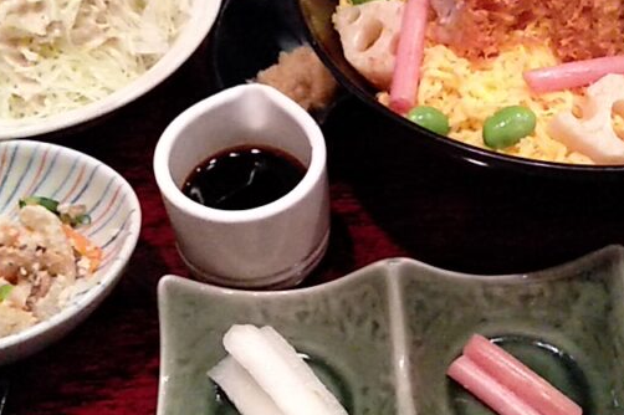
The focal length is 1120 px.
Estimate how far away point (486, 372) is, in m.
0.319
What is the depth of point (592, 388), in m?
0.320
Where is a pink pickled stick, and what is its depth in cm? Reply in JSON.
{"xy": [589, 72], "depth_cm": 37.0}
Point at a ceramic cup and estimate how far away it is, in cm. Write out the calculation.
Pixel: (247, 230)
Opposite edges: (224, 90), (267, 286)
Size in pixels = sqrt((267 - 224)^2 + (286 - 90)^2) = 201 px
True size: about 6.1 cm
Distance = focal length * true size / size in pixels = 1120 * 6.1 / 201 = 34.0 cm
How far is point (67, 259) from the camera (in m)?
0.339
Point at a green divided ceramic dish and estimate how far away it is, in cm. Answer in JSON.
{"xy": [410, 388], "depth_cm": 31.1}
